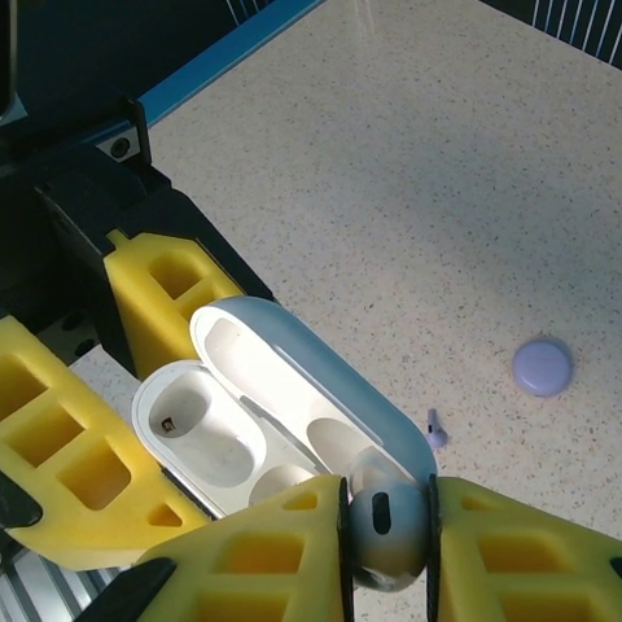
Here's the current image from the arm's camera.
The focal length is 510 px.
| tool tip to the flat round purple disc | 357 mm |
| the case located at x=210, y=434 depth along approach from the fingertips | 15 mm |
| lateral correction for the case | Left by 37 mm |
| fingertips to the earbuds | 15 mm |
